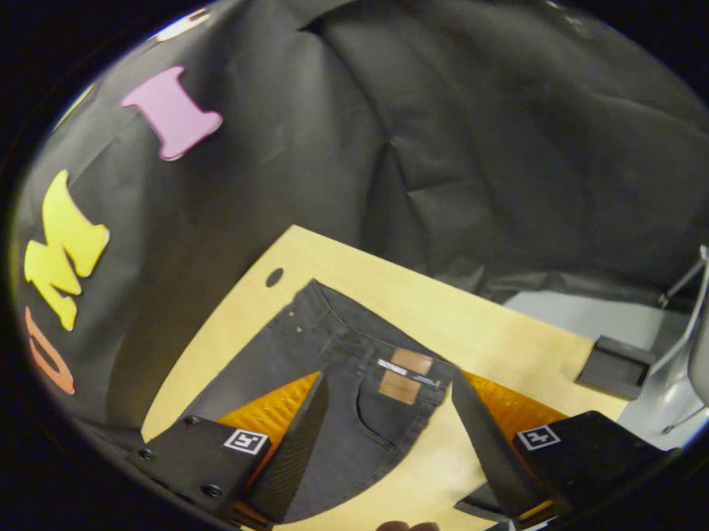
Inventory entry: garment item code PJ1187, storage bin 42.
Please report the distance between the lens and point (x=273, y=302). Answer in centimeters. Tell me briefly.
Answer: Roughly 50.8 cm.
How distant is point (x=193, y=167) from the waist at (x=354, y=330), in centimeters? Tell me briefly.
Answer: About 60.0 cm.
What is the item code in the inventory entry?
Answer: PJ1187
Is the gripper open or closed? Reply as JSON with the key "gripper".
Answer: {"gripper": "open"}
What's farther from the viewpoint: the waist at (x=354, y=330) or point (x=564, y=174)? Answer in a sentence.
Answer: The more distant is point (x=564, y=174).
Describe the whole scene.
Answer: A pair of dark trousers or shorts lies on a light wooden table, with a gripper's two jaws reaching in from the bottom of the view. Behind the table hangs a wrinkled black sheet with colourful letter shapes on it. A small dark box-like object sits near the table's right-hand corner.
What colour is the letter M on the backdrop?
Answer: The letter M is yellow.
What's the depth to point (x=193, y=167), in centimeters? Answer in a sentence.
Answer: I'd estimate 51.3 cm.
